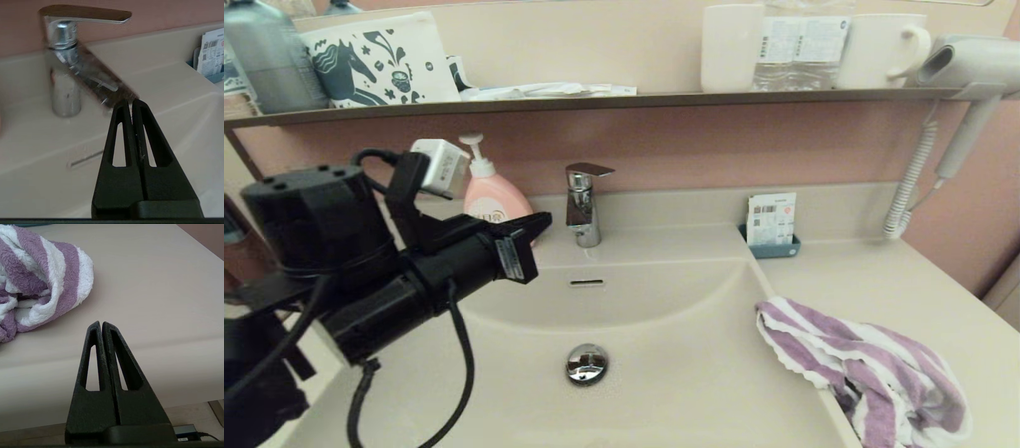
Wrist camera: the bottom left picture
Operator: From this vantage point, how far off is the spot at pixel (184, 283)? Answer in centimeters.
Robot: The z-distance from the camera to the spot at pixel (184, 283) is 28.1 cm.
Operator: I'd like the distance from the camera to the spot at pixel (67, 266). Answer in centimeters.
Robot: From where the picture was taken, the spot at pixel (67, 266) is about 21.3 cm away.
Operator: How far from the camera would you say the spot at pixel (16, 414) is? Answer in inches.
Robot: From the viewpoint of this photo, the spot at pixel (16, 414) is 7.1 in away.
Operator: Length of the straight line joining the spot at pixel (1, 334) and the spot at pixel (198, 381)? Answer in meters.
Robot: The spot at pixel (1, 334) and the spot at pixel (198, 381) are 0.199 m apart.
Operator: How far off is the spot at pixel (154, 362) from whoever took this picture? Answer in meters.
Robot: The camera is separated from the spot at pixel (154, 362) by 0.197 m.
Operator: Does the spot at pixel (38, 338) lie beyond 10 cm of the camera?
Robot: yes
